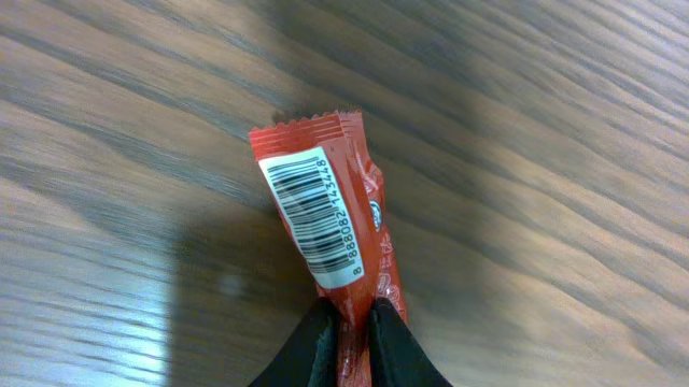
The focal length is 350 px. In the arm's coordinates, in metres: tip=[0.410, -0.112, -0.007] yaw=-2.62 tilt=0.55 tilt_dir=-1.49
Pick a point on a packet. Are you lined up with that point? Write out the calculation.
Packet: pixel (324, 176)
Where the gripper would land: (343, 317)
Error right in the picture ≈ -0.009 m
Error up in the picture ≈ 0.037 m
Picture right, in the arm's axes = (cos(yaw), sin(yaw)) = (cos(-2.62), sin(-2.62)) = (-0.867, -0.498)
Picture up, in the arm's axes = (-sin(yaw), cos(yaw)) = (0.498, -0.867)
Move = error right × picture right + error up × picture up = -0.009 × (-0.867, -0.498) + 0.037 × (0.498, -0.867) = (0.026, -0.028) m
Target = tip + move = (0.410, -0.112) + (0.026, -0.028) = (0.436, -0.140) m
Distance to move = √(0.026² + (-0.028)²) = 0.038 m
Lined up (within 0.02 m)? 0.038 ≥ 0.02, so no
